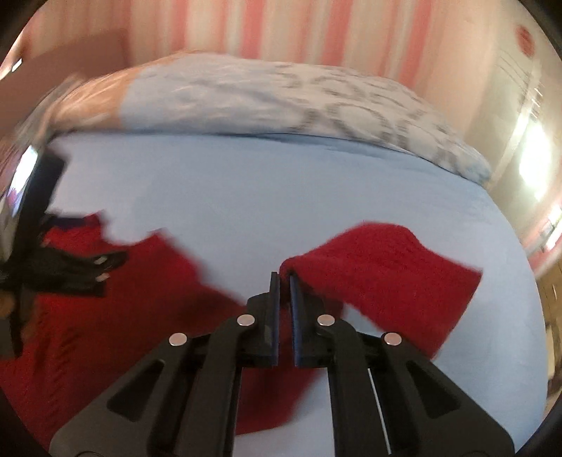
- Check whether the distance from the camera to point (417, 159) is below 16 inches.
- No.
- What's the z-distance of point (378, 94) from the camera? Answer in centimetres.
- 61.7 centimetres.
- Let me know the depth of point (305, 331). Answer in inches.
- 3.0 inches.
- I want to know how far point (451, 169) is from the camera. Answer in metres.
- 0.530 metres.
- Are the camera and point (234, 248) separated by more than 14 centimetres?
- Yes.
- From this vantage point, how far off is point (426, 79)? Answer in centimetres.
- 97.6 centimetres.
